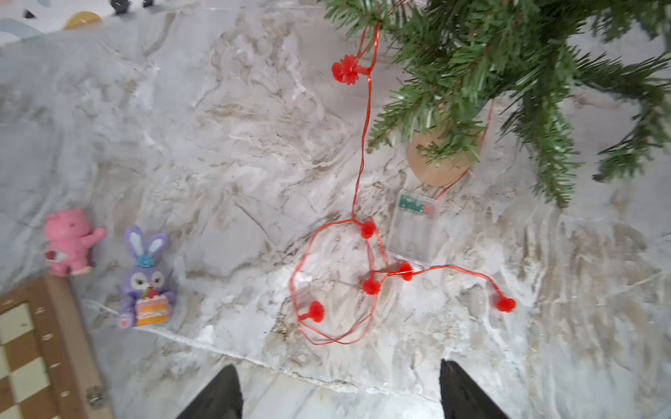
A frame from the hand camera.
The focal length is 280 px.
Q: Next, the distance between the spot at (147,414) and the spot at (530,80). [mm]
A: It's about 410 mm.
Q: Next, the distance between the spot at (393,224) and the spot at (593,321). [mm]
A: It's about 250 mm.
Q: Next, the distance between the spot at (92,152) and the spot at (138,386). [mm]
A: It's about 261 mm.
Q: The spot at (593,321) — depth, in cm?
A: About 30.5 cm from the camera.
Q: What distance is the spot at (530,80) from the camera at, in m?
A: Roughly 0.179 m.
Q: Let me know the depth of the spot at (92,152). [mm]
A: Looks like 346 mm.
